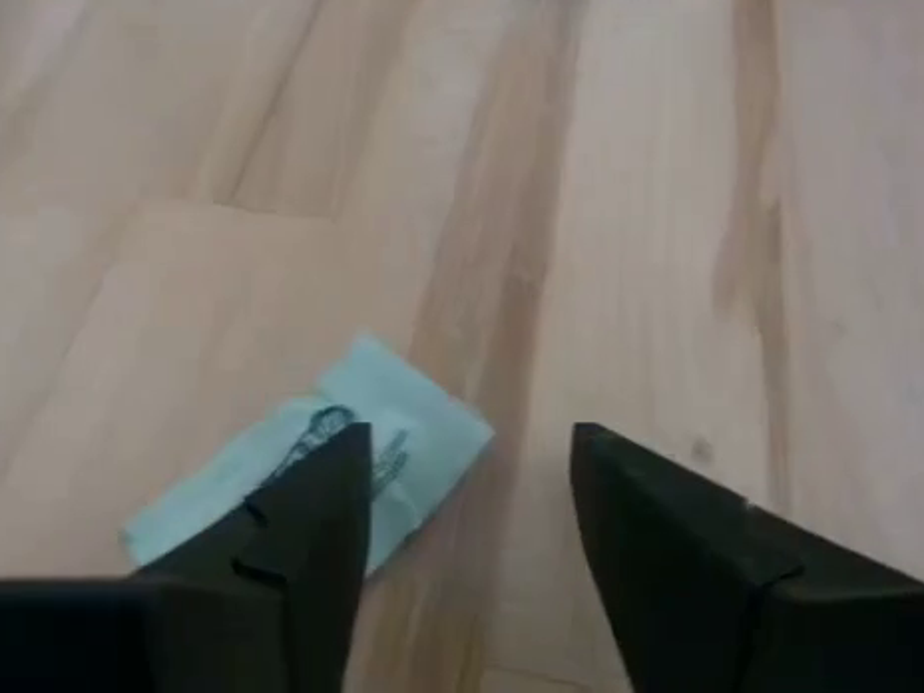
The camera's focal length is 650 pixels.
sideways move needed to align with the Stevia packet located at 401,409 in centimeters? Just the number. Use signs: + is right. -1.1
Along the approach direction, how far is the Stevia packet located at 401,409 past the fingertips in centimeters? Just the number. 1.3
